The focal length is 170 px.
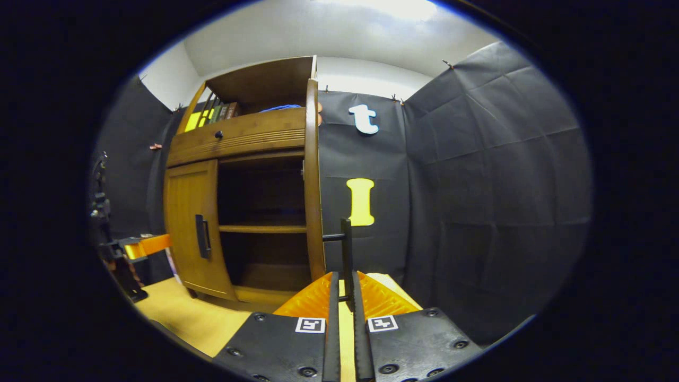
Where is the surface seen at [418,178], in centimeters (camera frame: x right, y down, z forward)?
(48.8, -11.7, 98.0)

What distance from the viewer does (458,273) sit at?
61.8 cm

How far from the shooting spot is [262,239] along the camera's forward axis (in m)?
0.730

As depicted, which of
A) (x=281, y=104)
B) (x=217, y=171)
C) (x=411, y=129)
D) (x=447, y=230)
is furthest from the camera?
(x=411, y=129)

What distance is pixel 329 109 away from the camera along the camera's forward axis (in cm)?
103.4

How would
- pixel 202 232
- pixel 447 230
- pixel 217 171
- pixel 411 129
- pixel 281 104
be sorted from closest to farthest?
pixel 202 232, pixel 217 171, pixel 447 230, pixel 281 104, pixel 411 129

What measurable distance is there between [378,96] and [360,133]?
505 millimetres

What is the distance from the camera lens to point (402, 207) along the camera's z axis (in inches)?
41.78

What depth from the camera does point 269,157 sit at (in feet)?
1.375

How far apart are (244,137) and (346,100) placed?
3.140 feet

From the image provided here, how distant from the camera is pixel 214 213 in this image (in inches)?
15.18

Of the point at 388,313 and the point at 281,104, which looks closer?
the point at 388,313

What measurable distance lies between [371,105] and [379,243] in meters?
1.121

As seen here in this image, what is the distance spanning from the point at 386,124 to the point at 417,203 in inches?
25.89

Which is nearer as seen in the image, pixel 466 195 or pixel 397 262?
pixel 466 195

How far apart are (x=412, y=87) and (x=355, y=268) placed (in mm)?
2125

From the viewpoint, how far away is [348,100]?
3.554 feet

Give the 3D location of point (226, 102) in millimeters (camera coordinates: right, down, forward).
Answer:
(-688, -634, 711)

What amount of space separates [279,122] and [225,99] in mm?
706

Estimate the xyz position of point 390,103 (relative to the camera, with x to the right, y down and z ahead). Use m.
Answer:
(0.398, -0.833, 1.147)

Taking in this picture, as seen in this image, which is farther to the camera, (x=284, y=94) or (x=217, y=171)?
(x=284, y=94)

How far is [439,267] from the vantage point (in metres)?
0.762

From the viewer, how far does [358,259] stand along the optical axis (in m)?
1.013
